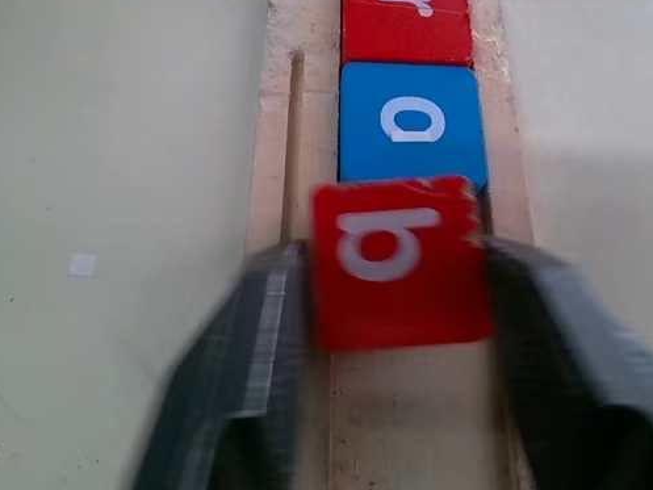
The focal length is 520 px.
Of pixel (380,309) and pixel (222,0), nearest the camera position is pixel (380,309).
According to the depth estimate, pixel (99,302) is one hundred seven millimetres from the camera.
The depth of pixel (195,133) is one hundred twenty millimetres.
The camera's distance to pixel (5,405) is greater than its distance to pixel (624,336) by thirty-seven millimetres.
